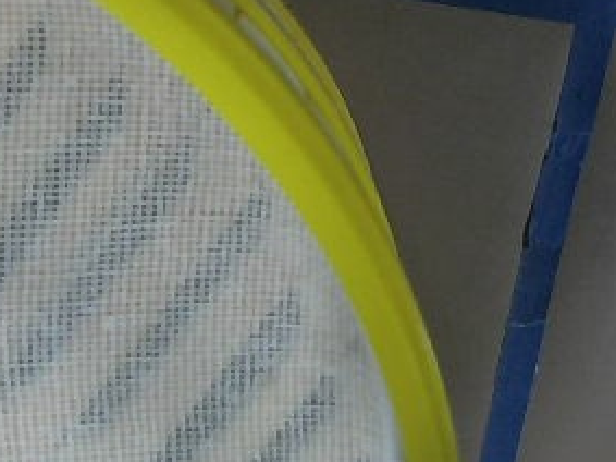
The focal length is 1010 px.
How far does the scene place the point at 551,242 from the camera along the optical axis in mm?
253

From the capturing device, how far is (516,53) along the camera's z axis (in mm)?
235

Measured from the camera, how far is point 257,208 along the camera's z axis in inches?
6.05

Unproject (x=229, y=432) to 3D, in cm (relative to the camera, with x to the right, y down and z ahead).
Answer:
(-1.3, 3.3, 16.9)

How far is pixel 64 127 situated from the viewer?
15.3cm

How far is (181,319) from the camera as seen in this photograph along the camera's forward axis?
164mm

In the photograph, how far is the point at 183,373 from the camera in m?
0.167

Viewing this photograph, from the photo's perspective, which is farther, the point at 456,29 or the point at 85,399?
the point at 456,29

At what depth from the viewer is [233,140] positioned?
5.92 inches

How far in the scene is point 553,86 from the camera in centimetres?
23.8

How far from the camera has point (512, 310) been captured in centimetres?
25.9

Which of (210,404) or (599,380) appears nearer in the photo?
(210,404)

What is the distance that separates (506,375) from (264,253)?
128mm

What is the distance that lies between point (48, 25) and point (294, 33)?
0.070 meters

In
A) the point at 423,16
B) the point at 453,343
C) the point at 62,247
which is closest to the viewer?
the point at 62,247

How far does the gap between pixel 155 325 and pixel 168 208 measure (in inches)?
0.81

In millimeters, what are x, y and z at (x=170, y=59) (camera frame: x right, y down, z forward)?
(-16, -20, 117)

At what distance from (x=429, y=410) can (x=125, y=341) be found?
56mm

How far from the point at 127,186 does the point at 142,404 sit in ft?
0.123

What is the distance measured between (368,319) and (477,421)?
0.151 metres

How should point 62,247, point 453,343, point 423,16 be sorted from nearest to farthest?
1. point 62,247
2. point 423,16
3. point 453,343

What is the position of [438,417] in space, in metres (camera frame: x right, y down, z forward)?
(0.018, 0.025, 0.136)

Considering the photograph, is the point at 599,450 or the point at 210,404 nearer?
the point at 210,404
